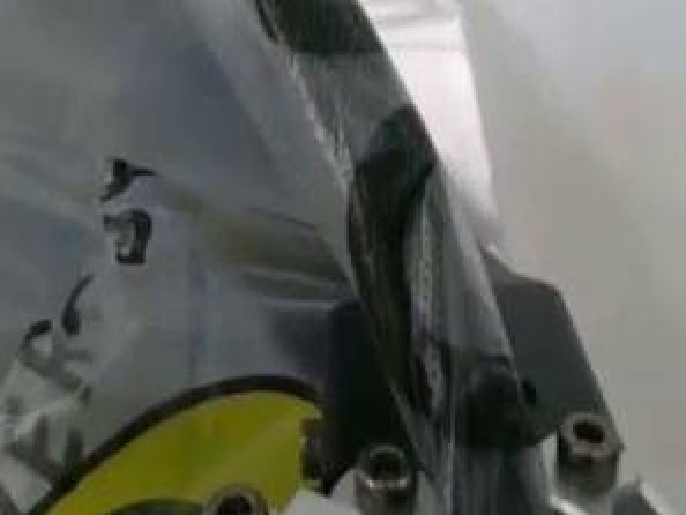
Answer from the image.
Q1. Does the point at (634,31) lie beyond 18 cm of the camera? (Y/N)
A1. Y

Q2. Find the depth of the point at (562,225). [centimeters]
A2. Roughly 37.6 cm.

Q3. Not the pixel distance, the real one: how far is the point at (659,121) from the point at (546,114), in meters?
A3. 0.055 m or so.

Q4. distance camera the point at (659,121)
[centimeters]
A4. That's 36.3 cm.

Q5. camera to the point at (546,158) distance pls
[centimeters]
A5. Depth: 36.9 cm.

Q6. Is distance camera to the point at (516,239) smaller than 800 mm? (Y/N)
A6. Y

